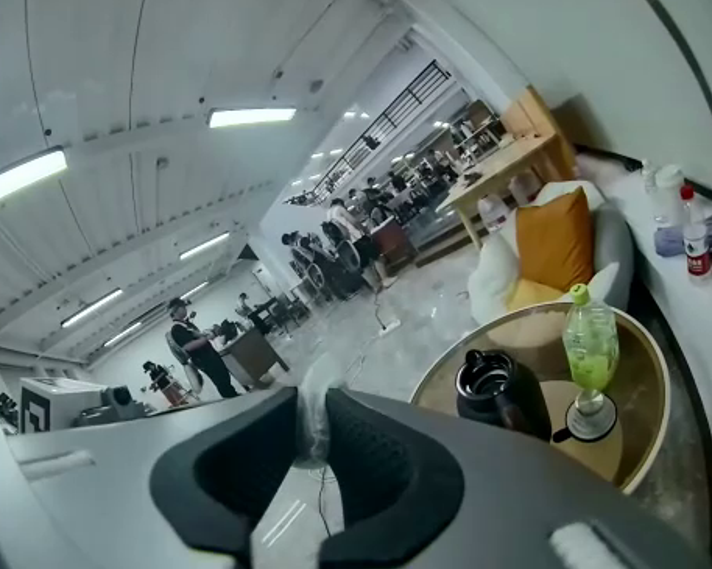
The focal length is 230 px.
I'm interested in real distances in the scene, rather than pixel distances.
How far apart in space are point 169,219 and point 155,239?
391 mm

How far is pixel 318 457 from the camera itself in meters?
0.10

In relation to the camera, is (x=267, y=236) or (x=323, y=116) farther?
(x=267, y=236)

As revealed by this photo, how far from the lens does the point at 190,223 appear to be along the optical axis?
10.472 ft

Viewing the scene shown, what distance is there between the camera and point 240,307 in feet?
14.15

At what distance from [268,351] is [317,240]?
2.16 meters

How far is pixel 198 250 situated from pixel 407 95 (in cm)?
711.2

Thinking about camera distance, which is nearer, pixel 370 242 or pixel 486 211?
pixel 486 211

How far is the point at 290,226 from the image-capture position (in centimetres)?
446.3

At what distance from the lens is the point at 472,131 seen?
2.68m

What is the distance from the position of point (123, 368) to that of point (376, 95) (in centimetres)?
976.7

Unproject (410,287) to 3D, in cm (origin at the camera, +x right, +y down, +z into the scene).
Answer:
(65.2, 3.9, 283.0)

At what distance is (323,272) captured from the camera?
4.17 m

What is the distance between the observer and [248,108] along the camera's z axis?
179.8 centimetres

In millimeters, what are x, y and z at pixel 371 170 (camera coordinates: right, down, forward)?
(448, -2810, 5525)

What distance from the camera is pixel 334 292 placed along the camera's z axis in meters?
4.28

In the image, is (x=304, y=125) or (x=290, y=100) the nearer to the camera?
(x=290, y=100)

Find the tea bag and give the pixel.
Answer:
(313, 421)
